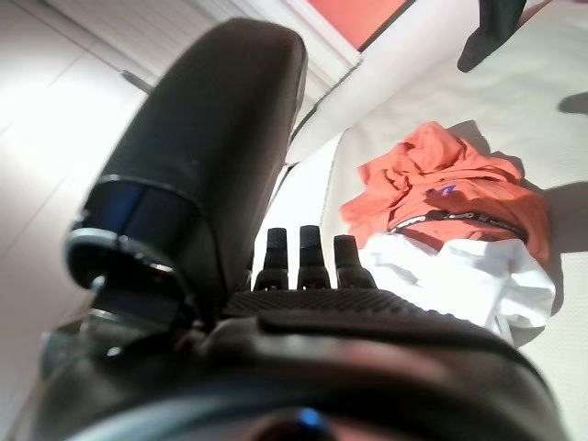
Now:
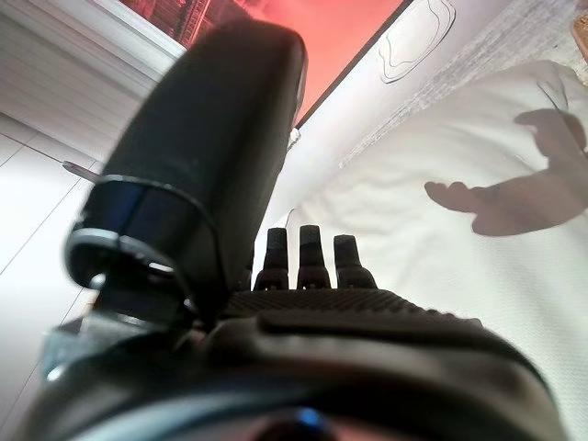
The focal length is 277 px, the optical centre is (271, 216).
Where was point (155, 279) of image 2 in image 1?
on the gripper
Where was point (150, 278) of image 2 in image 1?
on the gripper
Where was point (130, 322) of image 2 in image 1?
moved
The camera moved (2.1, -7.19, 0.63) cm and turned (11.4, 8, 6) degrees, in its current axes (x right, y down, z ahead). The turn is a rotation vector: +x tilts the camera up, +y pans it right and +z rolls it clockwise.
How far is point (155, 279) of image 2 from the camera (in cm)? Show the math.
Same point in image 1: it moves with the camera, so can't triangulate
Depth ~ 5.6 cm
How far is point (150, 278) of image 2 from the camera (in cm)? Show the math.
Same point in image 1: it moves with the camera, so can't triangulate
Depth ~ 5.6 cm
